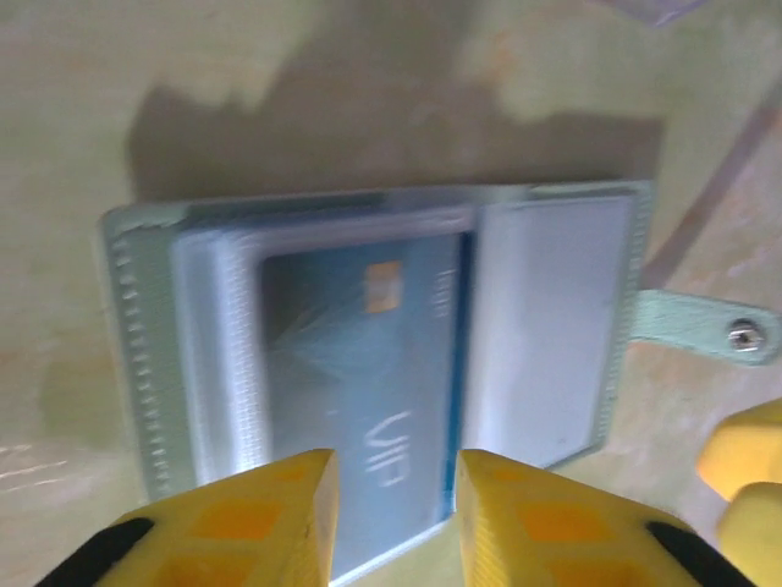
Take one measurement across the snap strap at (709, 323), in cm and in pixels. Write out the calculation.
Physical span ~ 2.1 cm
Edges: (703, 355), (714, 299)
Apparent span = sqrt((714 - 703)**2 + (355 - 299)**2) = 57 px
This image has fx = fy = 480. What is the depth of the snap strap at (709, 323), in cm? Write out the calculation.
Distance from the camera = focal length * physical span / apparent span = 480 * 2.1 / 57 = 17.7 cm
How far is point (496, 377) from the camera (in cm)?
14.1
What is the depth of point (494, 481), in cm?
7.6
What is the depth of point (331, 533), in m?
0.09
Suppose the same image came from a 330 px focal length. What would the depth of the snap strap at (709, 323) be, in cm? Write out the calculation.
Distance from the camera = focal length * physical span / apparent span = 330 * 2.1 / 57 = 12.2 cm
